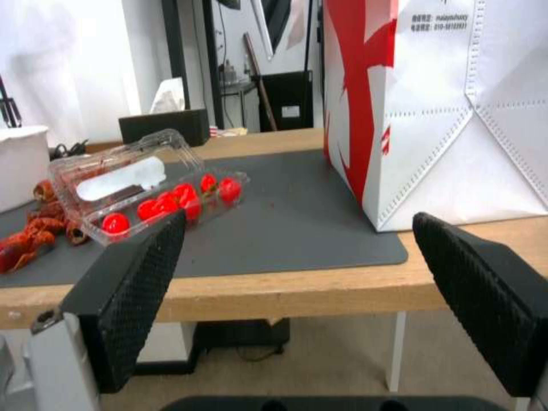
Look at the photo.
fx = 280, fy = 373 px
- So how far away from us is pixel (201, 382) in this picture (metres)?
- 1.16 metres
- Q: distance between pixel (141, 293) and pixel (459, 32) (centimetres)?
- 30 centimetres
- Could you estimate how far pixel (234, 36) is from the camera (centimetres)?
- 280 centimetres
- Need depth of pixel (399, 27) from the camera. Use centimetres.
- 24 centimetres
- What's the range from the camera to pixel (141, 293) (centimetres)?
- 8 centimetres
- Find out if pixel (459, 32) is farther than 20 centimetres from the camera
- yes
